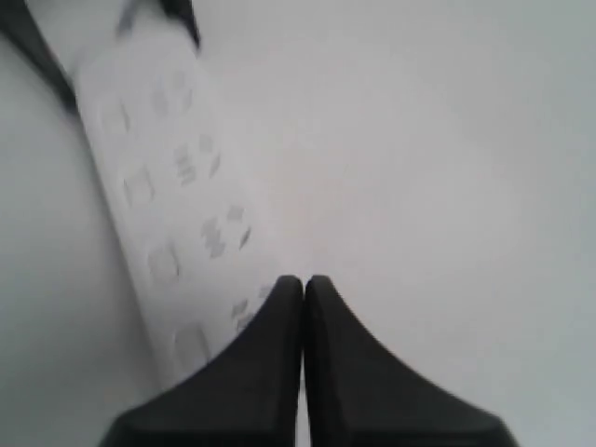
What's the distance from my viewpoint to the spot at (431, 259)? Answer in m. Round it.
About 0.26m
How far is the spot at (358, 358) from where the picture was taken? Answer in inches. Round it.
About 3in
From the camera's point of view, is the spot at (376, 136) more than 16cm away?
Yep
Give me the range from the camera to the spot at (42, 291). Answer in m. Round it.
About 0.25m
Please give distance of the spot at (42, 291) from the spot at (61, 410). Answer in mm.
About 62mm
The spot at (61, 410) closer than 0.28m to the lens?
Yep
